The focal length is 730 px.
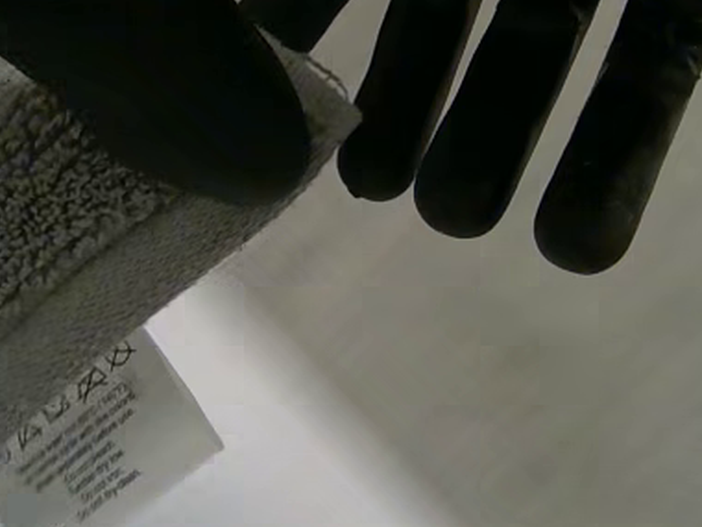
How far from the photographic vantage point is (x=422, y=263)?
22.89 inches

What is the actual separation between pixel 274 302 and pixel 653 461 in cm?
32.5

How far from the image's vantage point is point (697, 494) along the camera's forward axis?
0.529m

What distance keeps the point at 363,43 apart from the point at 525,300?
238 mm

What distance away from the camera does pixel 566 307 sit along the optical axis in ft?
1.792

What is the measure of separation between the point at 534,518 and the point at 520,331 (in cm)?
14.9

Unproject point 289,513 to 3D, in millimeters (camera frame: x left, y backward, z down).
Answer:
(43, -513, 175)

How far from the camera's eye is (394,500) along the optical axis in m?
0.589

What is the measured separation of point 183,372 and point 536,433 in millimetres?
273

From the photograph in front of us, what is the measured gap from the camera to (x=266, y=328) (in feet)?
2.083

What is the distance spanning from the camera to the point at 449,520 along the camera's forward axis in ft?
1.960

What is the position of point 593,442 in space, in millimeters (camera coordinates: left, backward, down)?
(-184, -551, 136)

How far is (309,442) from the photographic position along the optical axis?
1.884 ft

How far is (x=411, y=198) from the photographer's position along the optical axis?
0.578m

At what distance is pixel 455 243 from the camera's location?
57.0cm

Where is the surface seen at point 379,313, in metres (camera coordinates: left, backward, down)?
(-0.024, -0.599, 0.041)

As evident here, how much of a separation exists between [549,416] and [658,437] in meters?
0.079

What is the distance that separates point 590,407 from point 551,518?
0.096m
